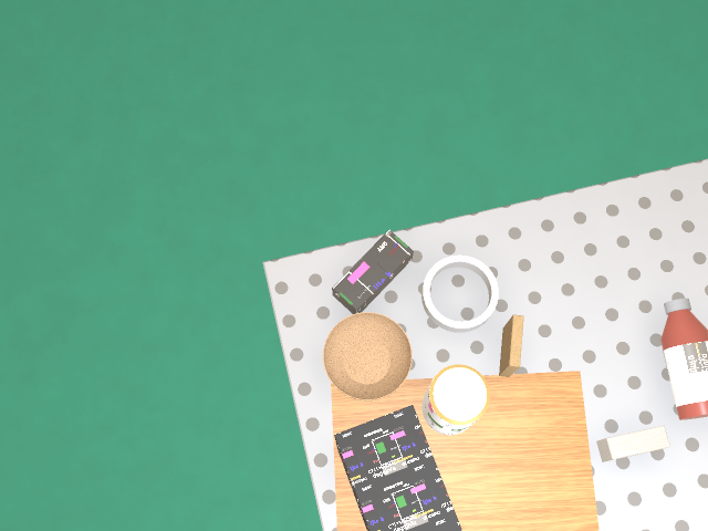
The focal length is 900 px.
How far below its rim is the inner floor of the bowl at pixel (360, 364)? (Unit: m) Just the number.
0.037
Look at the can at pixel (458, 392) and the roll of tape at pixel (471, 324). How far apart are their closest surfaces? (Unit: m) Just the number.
0.061
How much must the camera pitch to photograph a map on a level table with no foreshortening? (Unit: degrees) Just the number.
16
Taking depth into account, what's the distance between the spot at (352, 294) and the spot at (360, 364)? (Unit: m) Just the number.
0.087
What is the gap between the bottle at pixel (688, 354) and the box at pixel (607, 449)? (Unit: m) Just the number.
0.027
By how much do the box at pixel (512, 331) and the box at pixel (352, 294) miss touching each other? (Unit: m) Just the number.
0.142
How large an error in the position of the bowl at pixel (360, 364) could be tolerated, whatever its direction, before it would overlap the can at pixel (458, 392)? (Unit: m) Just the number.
0.028
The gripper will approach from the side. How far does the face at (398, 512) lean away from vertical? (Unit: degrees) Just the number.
90
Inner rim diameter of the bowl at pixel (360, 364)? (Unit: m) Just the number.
0.104
